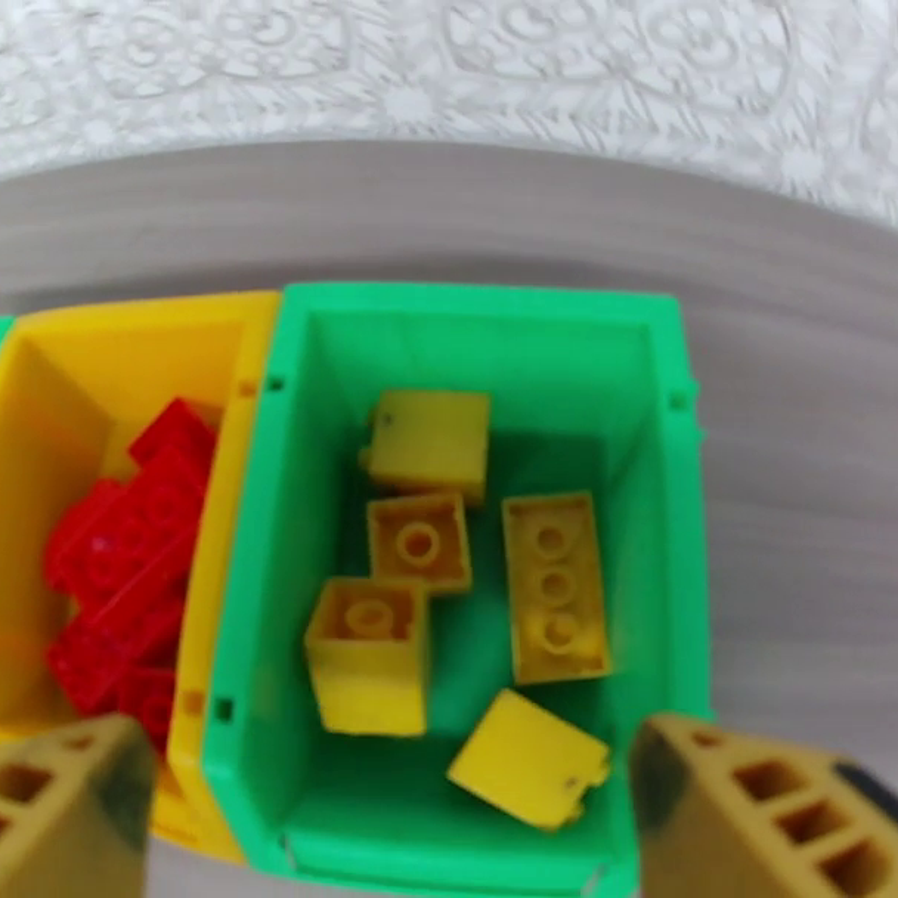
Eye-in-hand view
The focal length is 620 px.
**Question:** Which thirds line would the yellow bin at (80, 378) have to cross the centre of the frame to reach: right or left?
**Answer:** right

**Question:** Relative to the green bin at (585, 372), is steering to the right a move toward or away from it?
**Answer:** toward

